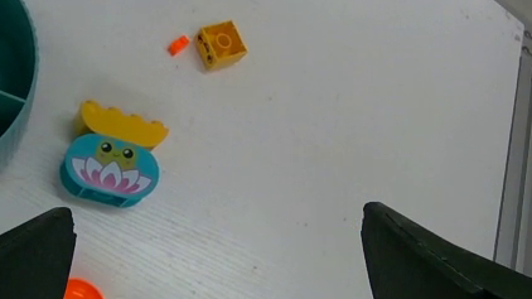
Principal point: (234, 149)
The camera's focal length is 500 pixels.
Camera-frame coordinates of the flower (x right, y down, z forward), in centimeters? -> -8.7, 1.8, 32.7
